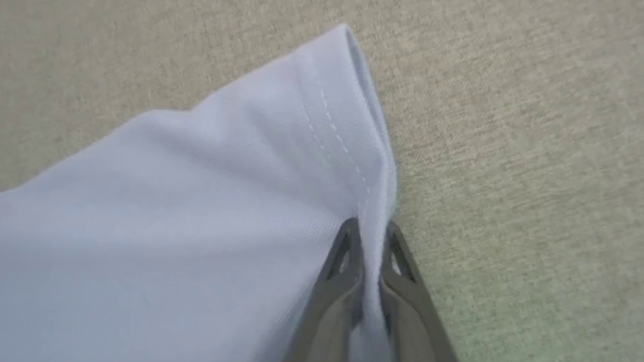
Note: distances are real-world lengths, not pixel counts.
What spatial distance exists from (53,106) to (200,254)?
9.1cm

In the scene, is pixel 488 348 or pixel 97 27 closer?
pixel 488 348

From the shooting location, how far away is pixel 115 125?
0.439 ft

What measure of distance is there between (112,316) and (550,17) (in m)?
0.175

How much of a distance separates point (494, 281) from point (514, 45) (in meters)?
0.071

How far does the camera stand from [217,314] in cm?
11.3

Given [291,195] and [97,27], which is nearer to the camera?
[291,195]

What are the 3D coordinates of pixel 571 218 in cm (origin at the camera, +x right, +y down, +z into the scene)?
(7.0, 1.1, 9.0)

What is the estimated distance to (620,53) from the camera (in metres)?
0.094

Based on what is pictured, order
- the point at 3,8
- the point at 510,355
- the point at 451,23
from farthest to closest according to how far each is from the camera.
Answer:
1. the point at 3,8
2. the point at 451,23
3. the point at 510,355

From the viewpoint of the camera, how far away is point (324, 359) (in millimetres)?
61

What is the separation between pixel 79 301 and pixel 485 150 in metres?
0.147

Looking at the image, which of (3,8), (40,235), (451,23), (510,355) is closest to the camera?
(510,355)

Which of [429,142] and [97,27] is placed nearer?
[429,142]

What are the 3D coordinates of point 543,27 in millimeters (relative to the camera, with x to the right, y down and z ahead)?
(68, -47, 101)

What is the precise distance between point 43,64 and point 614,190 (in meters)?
0.216

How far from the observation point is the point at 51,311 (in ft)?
0.431

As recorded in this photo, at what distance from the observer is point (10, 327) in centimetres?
13.5

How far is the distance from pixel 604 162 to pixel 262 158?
0.100 m

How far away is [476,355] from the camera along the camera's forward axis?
0.290 ft

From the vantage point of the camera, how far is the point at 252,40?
0.125 m

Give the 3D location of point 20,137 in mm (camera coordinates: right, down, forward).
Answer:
(-122, -18, 148)

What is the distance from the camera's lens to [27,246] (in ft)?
0.443
